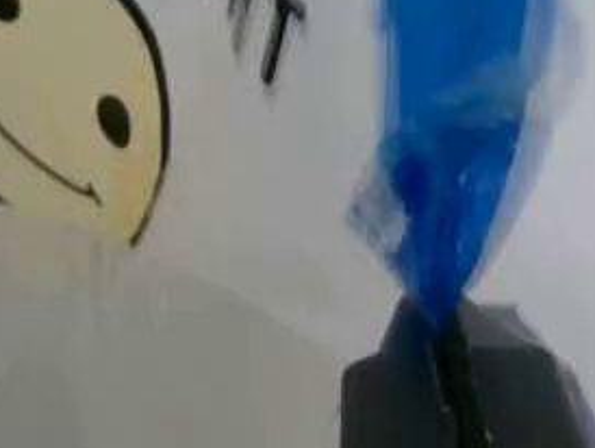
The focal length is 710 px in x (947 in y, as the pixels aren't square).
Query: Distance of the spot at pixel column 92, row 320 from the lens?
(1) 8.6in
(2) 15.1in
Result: 2
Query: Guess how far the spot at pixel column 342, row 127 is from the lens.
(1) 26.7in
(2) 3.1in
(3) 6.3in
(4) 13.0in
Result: 4
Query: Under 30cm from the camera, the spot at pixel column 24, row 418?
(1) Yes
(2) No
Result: 2
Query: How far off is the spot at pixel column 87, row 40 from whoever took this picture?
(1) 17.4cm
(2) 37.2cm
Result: 2
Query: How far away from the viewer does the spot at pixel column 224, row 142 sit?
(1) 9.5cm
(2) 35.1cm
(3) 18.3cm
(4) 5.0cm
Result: 2
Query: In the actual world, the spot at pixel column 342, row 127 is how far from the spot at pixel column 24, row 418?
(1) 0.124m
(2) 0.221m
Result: 2
